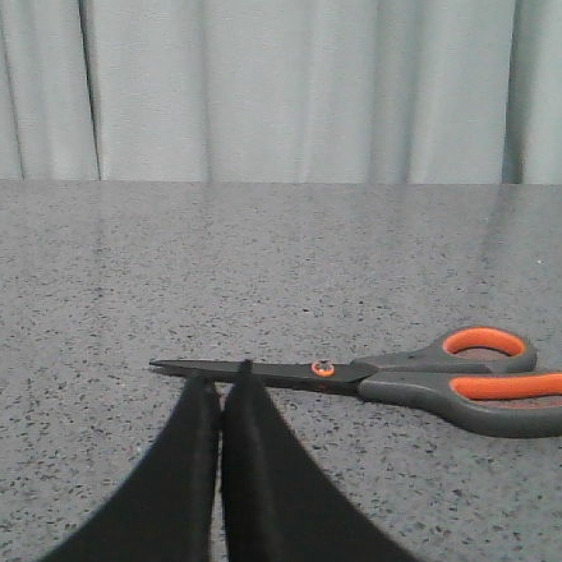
The left/right gap between the gripper fingers and the whole scissors at pixel (414,382) measures 8.7 cm to the right.
The forward offset of the whole scissors at pixel (414,382) from the gripper's fingertips along the gripper's axis is 14.2 cm.
